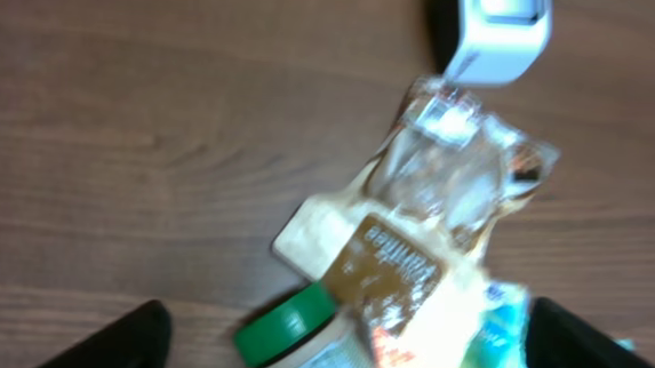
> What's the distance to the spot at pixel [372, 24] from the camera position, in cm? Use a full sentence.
The estimated depth of the spot at pixel [372, 24] from the camera is 37.8 centimetres.
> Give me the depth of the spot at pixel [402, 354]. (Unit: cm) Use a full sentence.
Measured from the camera, the spot at pixel [402, 354] is 25.5 centimetres away.
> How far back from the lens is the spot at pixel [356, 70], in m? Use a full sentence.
The camera sees the spot at pixel [356, 70] at a depth of 0.357 metres.
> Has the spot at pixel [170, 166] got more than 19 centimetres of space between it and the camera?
yes
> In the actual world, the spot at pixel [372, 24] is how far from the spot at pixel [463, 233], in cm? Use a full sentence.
The spot at pixel [372, 24] and the spot at pixel [463, 233] are 22.7 centimetres apart.
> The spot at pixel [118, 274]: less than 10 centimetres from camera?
no
